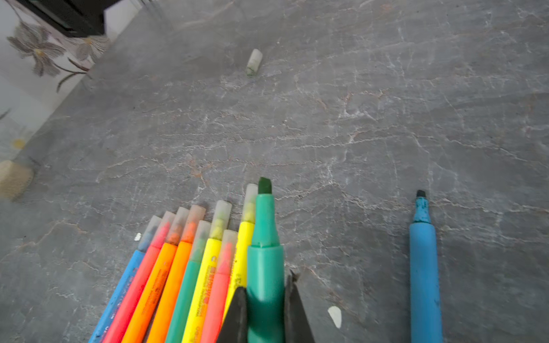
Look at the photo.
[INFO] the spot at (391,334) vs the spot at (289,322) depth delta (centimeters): 8
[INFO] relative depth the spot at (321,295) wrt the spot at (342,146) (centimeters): -5
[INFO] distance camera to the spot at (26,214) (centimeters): 35
